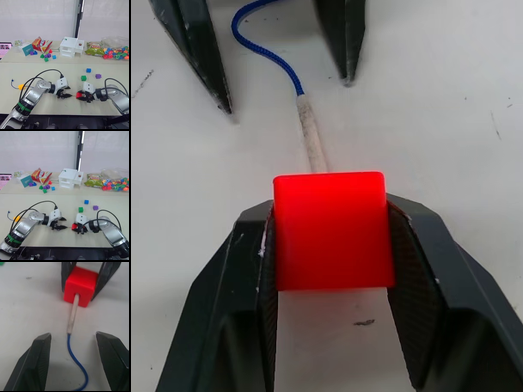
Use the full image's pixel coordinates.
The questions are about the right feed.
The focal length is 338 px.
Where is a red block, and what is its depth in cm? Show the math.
Pixel: (334, 228)
Edges: (331, 174), (335, 289)
Span in the image = sqrt((335 - 331)**2 + (289 - 174)**2) = 115 px
True span ~ 2.8 cm
Distance = focal length * true span / span in the image = 338 * 2.8 / 115 = 8.2 cm
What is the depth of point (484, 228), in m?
0.107
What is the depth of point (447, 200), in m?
0.110
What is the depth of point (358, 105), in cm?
12.3
